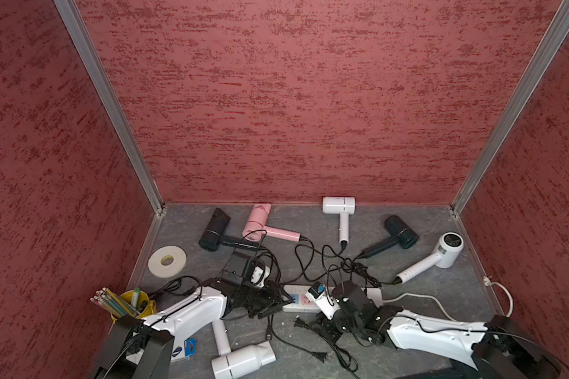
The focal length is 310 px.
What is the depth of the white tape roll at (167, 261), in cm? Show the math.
Physical span: about 12.2 cm
Edge pixels: (149, 261), (185, 261)
Span in the image = 185 - 149 = 36 px
Depth = focal length * physical span / span in the image = 310 * 12.2 / 36 = 105.1 cm
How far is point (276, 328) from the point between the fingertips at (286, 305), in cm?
9.6
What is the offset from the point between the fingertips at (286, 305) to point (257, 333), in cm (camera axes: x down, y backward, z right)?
8.9, -3.0, -8.7
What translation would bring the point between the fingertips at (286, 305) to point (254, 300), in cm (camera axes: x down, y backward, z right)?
-3.4, 10.6, -7.7
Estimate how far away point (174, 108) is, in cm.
95.4
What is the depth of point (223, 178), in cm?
116.9
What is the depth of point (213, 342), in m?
0.868
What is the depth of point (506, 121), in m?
0.964
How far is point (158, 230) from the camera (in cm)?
117.3
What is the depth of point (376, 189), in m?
1.201
